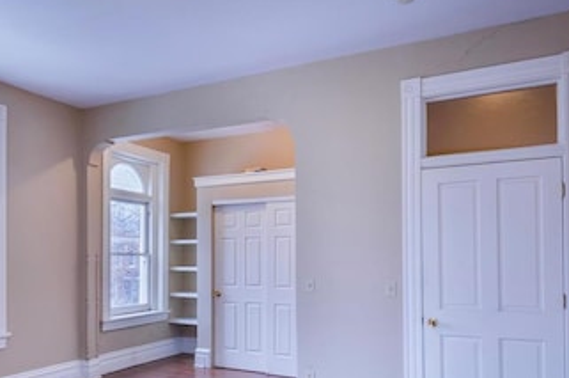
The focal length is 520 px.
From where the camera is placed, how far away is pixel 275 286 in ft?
19.9

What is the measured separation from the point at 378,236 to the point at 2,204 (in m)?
3.27

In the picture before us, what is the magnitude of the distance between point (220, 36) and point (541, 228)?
253cm

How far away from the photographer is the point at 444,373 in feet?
12.6

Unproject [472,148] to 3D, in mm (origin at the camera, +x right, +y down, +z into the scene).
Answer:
(1345, -276, 4175)

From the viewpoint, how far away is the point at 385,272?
4.04m

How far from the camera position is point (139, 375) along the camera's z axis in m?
5.40

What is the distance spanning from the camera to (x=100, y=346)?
17.6ft

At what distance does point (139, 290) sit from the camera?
21.1 ft

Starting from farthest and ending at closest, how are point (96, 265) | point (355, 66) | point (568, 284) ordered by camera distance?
1. point (96, 265)
2. point (355, 66)
3. point (568, 284)

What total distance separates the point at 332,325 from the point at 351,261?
0.54m

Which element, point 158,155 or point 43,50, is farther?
point 158,155

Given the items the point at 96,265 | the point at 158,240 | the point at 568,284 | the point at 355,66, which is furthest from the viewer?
the point at 158,240

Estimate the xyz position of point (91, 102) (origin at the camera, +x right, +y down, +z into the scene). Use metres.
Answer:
(-2.01, -0.89, 5.21)

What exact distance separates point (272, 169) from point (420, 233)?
2.81m

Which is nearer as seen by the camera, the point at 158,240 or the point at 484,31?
the point at 484,31

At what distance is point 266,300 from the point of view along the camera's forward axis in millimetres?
6081

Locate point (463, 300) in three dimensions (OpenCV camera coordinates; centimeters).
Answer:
(123, 80, 385)

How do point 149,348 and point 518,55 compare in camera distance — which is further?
point 149,348

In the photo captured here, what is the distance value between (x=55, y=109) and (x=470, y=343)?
4304mm

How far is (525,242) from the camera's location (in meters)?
3.76

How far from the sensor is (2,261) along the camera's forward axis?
432 centimetres

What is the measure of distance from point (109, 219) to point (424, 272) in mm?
3479
